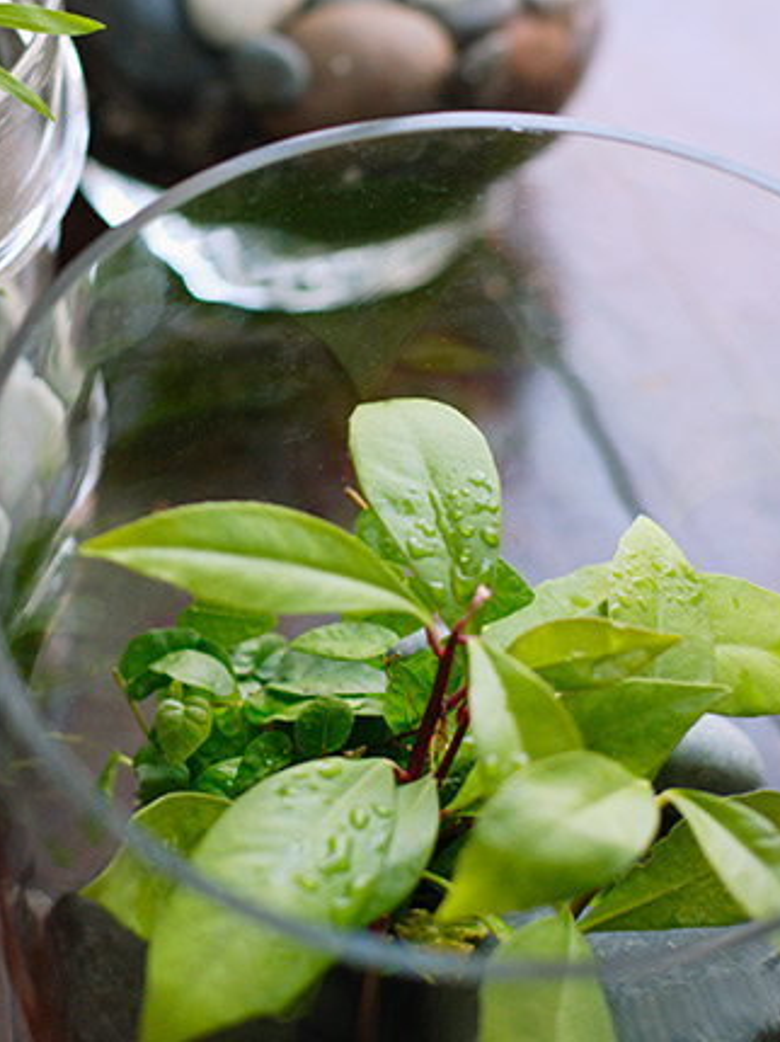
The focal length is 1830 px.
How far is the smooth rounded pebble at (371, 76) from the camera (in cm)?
64.5
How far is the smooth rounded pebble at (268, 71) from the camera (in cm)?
64.2
